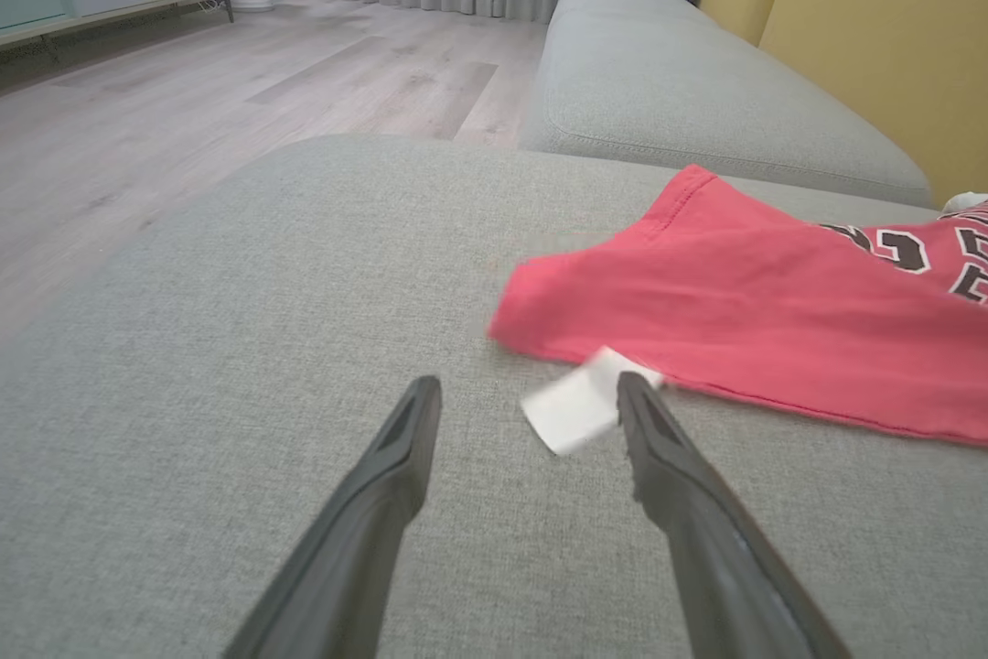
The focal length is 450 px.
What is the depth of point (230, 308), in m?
0.213
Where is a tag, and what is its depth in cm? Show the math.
Position in the image: (582, 407)
Edges: (576, 367), (613, 427)
Apparent span = sqrt((613 - 576)^2 + (427 - 367)^2) = 70 px
Real span: about 3.1 cm
Distance = focal length * real span / apparent span = 450 * 3.1 / 70 = 19.9 cm
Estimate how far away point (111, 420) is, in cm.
16.8
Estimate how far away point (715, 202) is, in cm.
27.2
